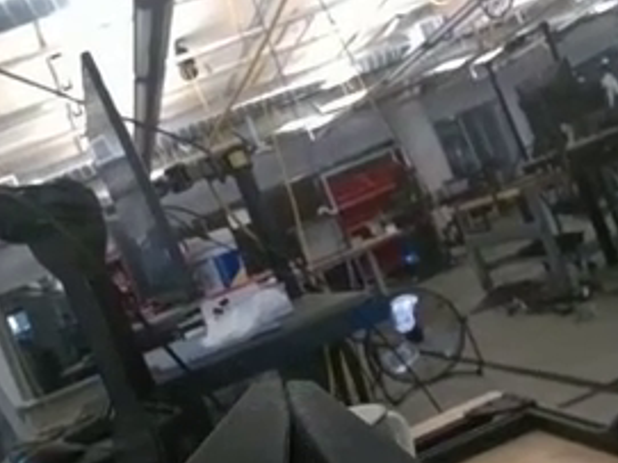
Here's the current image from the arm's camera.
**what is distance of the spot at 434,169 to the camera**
462 centimeters

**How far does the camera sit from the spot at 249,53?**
459 centimeters

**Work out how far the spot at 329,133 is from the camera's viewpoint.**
463 centimeters

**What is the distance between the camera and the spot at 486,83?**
468 centimeters

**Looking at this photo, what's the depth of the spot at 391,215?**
457 centimeters

